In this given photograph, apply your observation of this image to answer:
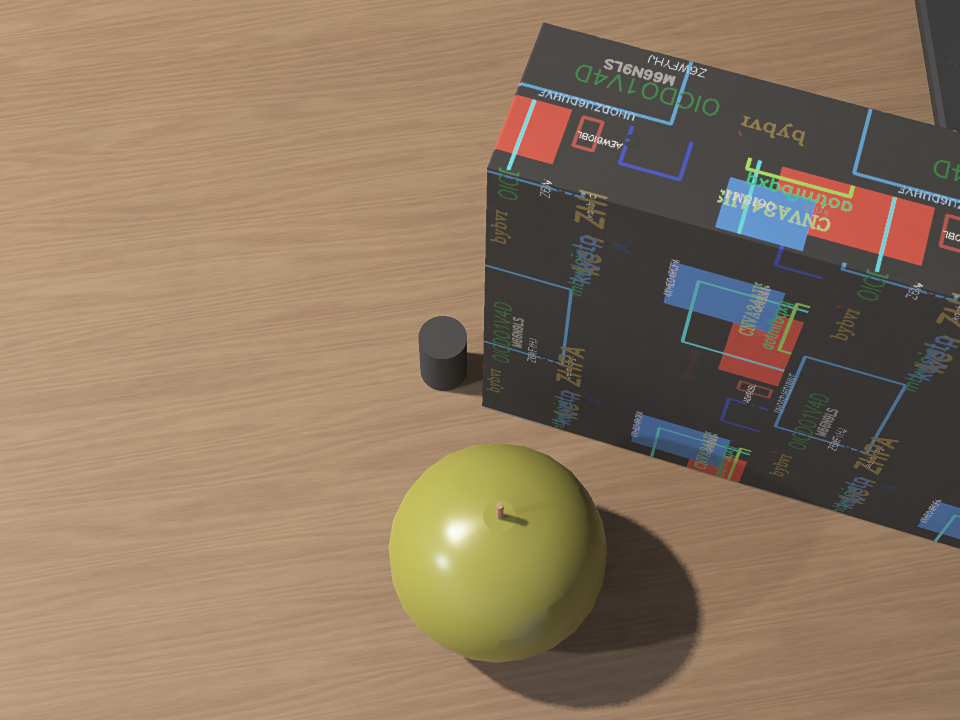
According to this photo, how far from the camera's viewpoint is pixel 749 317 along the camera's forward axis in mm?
503

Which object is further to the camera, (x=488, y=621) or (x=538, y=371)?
(x=538, y=371)

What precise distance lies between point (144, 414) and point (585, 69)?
0.793ft

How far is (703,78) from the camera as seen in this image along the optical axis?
1.606 ft

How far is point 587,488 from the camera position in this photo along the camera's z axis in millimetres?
613

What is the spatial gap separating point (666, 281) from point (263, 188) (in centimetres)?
23.6

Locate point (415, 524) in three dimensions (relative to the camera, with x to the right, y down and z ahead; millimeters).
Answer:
(-22, 56, 541)

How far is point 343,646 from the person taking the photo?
23.02 inches

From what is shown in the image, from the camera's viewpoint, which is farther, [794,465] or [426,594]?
[794,465]

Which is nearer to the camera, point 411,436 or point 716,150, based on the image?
point 716,150

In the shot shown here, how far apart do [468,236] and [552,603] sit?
0.624 ft

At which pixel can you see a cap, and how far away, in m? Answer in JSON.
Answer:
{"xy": [443, 353], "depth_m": 0.607}

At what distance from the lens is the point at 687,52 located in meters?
0.708

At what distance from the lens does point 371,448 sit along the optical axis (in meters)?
0.620

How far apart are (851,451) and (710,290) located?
10.4 centimetres

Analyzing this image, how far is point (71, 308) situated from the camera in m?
0.647

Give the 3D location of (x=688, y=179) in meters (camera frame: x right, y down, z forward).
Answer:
(0.062, -0.054, 0.473)

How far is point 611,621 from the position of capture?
590mm
